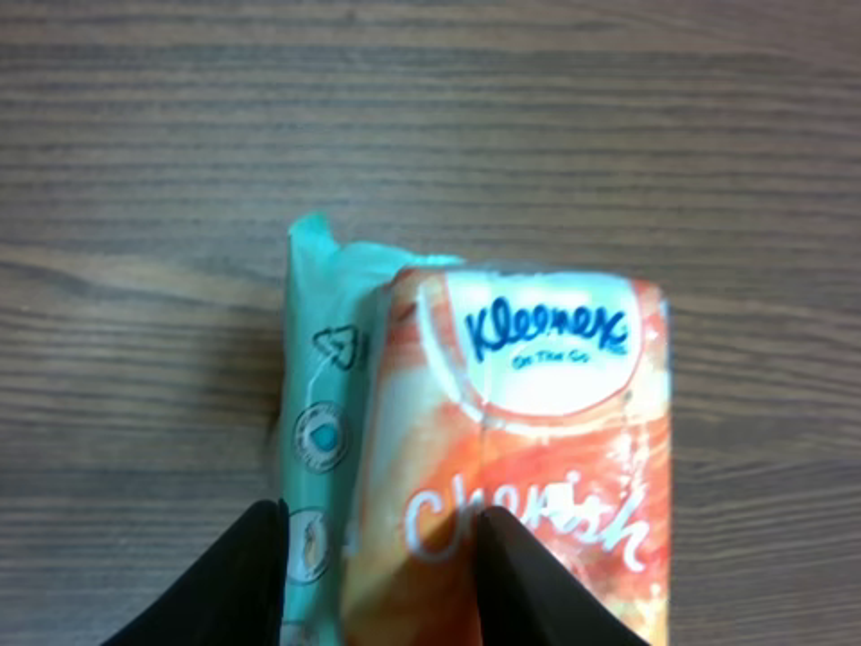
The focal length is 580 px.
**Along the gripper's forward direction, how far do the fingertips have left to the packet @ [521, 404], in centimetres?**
0.8

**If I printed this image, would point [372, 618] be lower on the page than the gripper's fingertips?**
yes

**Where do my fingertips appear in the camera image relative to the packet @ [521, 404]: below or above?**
below

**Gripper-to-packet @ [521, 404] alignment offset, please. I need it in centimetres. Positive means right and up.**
[2.2, 2.0]

